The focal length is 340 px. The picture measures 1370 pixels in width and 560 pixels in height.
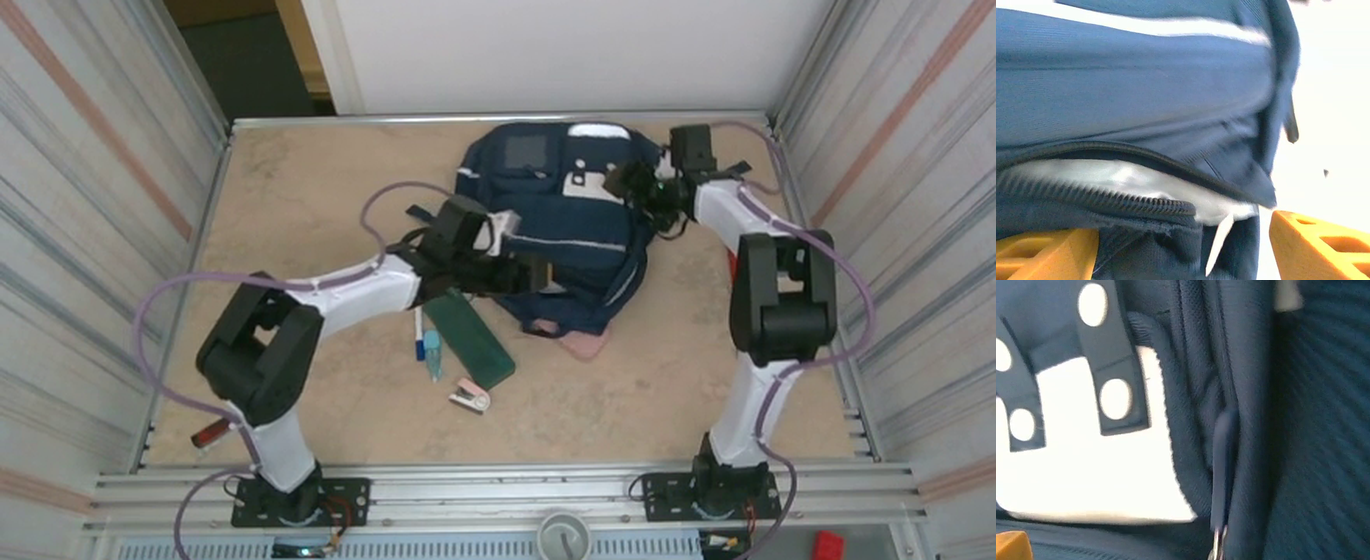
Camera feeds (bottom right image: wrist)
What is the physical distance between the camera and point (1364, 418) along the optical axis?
8.2cm

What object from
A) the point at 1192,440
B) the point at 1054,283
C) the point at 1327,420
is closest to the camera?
the point at 1327,420

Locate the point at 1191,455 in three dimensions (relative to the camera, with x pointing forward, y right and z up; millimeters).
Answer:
(118, 3, -12)

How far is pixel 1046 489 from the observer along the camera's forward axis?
6.31 inches

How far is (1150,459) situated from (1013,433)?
0.295 ft

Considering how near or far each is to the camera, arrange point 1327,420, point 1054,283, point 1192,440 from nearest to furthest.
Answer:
point 1327,420 → point 1192,440 → point 1054,283

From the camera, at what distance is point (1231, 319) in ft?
0.347

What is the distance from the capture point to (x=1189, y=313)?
115 mm

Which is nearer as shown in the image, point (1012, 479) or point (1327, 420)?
point (1327, 420)

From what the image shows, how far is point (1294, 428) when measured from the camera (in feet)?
0.324

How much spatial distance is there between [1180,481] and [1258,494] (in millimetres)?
31

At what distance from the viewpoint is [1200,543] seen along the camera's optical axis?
0.389 feet

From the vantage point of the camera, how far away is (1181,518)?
12.2cm

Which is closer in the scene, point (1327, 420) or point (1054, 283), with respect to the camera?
point (1327, 420)

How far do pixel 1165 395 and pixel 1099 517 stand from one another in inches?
2.42

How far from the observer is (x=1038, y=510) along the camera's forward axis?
0.538ft

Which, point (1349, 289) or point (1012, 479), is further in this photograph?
point (1012, 479)

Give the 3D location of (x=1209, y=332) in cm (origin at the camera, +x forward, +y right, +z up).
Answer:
(11.6, 0.9, 3.0)

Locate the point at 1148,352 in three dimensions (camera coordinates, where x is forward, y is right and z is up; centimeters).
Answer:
(12.6, -1.3, 2.5)

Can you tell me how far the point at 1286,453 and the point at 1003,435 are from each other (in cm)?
15.1

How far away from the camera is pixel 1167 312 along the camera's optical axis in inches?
5.14

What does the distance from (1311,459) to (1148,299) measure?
0.282 ft

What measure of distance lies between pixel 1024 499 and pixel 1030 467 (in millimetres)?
17
